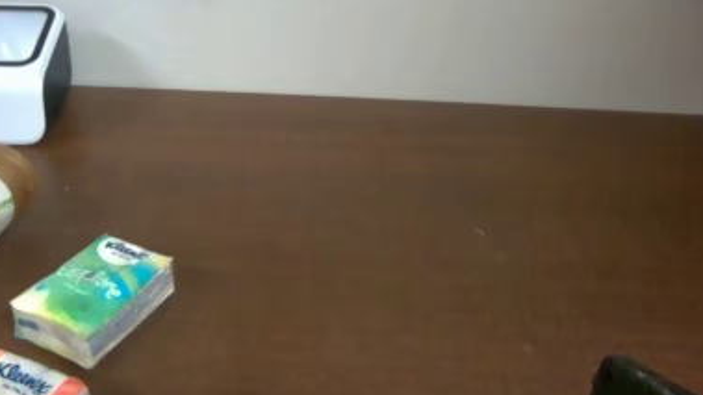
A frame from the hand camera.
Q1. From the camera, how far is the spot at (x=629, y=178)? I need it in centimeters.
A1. 53.6

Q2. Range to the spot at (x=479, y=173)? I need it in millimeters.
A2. 516

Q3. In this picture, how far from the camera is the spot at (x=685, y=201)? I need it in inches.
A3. 20.1

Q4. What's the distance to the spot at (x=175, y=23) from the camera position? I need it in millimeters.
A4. 575

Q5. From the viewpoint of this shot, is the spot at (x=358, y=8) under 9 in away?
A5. No.

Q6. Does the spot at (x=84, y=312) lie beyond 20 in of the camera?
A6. No.

